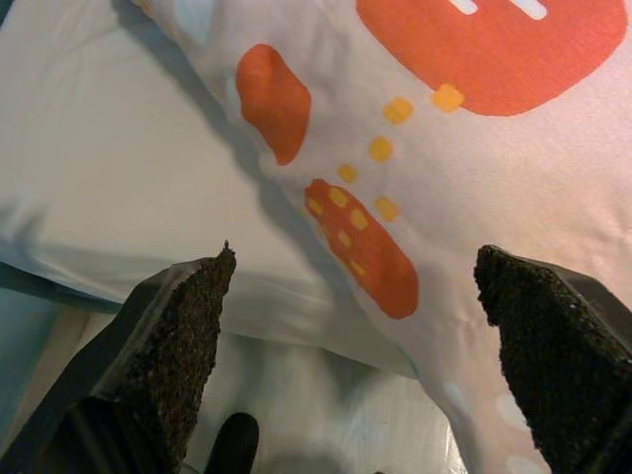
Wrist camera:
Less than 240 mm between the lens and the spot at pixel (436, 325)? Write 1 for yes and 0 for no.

1

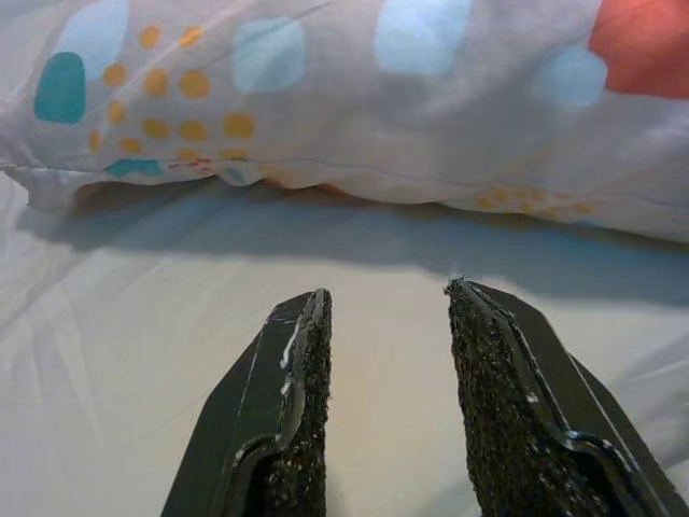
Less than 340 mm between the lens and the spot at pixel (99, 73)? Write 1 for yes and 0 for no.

1

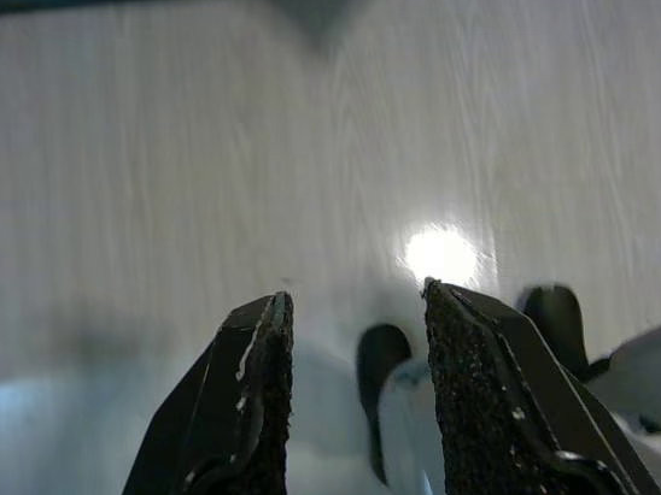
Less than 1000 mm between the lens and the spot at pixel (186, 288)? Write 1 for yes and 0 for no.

1

